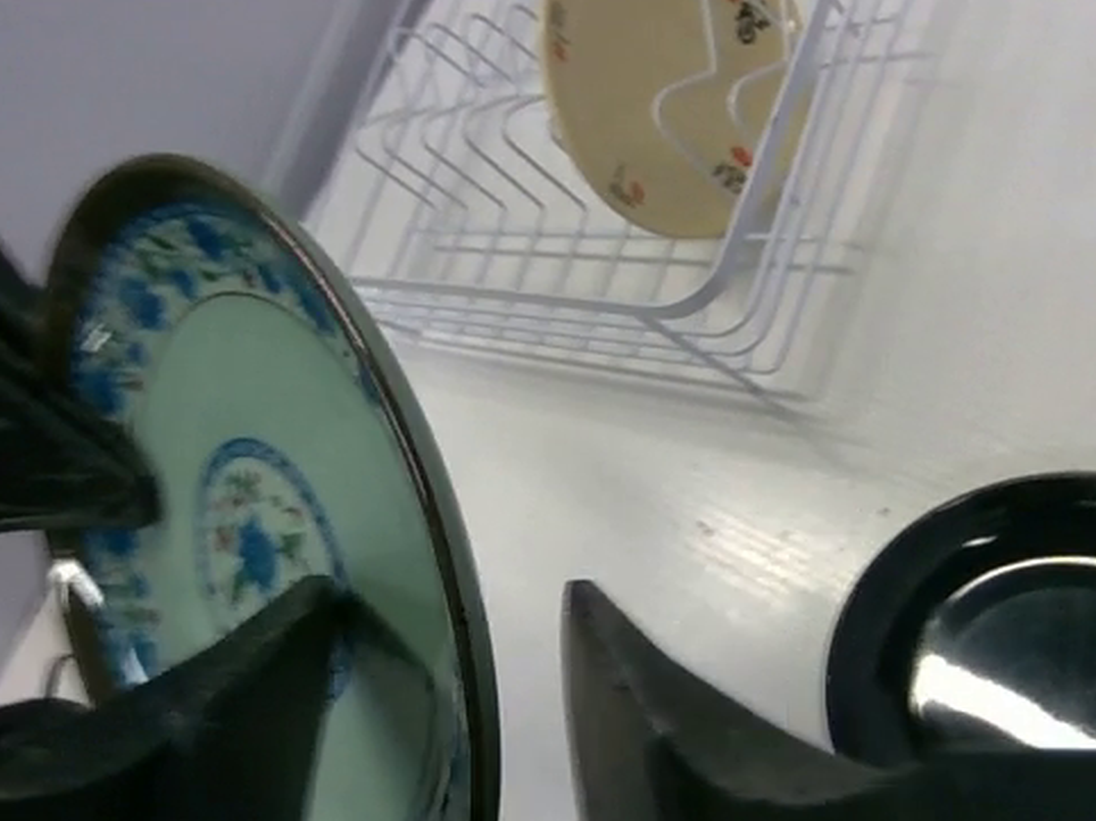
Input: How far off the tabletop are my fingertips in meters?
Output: 0.249 m
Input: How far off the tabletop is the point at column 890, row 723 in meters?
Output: 0.018 m
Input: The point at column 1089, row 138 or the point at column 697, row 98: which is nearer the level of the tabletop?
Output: the point at column 1089, row 138
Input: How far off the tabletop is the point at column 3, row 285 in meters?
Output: 0.291 m
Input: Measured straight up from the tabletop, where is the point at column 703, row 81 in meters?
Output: 0.071 m
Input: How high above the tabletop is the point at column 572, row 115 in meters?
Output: 0.115 m
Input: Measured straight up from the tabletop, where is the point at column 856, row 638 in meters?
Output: 0.023 m
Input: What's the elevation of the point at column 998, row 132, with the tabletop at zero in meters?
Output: 0.000 m
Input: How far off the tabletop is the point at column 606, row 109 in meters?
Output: 0.103 m
